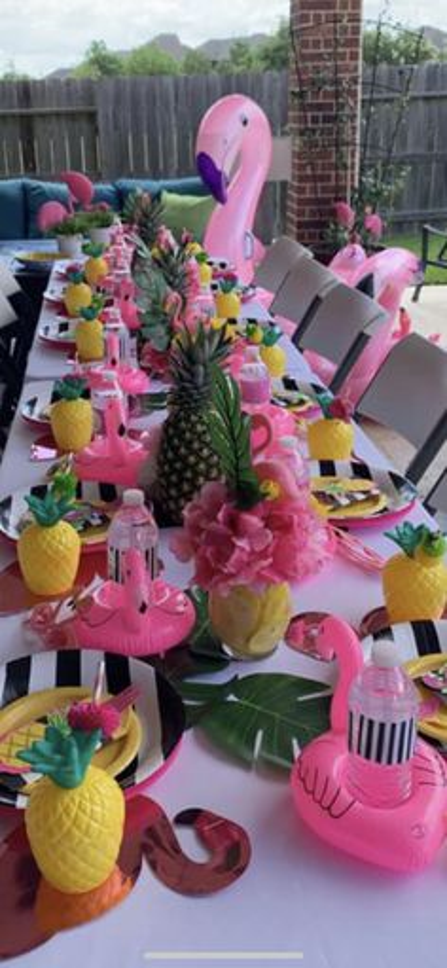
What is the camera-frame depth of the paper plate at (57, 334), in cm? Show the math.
Edge pixels: (38, 333), (75, 333)
Real size across the line of sight ≈ 10.6 cm
Apparent size = 75 − 38 = 37 px
Focal length ≈ 910 px
Depth = focal length × real size ÷ apparent size = 910 × 10.6 ÷ 37 = 260.7 cm
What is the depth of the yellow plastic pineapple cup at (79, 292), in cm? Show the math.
Edge pixels: (76, 272), (76, 317)
Real size across the line of sight ≈ 13.6 cm
Apparent size = 317 − 272 = 45 px
Depth = focal length × real size ÷ apparent size = 910 × 13.6 ÷ 45 = 275.0 cm
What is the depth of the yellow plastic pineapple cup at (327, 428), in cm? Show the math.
Edge pixels: (326, 395), (326, 460)
Real size across the line of sight ≈ 11.7 cm
Apparent size = 460 − 395 = 65 px
Depth = focal length × real size ÷ apparent size = 910 × 11.7 ÷ 65 = 163.8 cm
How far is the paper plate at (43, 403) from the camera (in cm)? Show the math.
Edge pixels: (29, 422), (85, 386)
Real size across the line of sight ≈ 13.8 cm
Apparent size = √((85 − 29)² + (422 − 386)²) = 67 px
Depth = focal length × real size ÷ apparent size = 910 × 13.8 ÷ 67 = 187.4 cm
